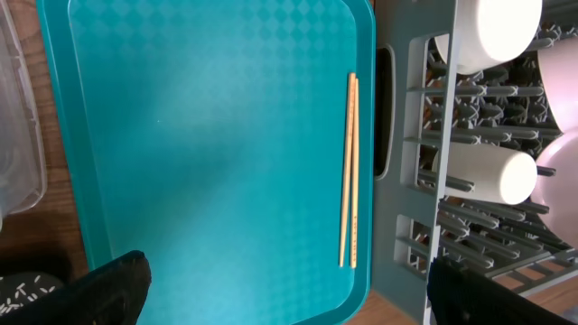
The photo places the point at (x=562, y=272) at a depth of 0.432 m.
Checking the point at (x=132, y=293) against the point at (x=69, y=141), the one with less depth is the point at (x=132, y=293).
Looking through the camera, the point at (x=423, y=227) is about 0.320 m away.
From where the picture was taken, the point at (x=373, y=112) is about 0.343 m away.
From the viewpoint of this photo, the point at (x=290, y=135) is 0.321 m away.
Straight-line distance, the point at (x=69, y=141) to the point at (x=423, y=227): 0.345 m.
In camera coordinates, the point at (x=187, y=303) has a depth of 0.308 m.
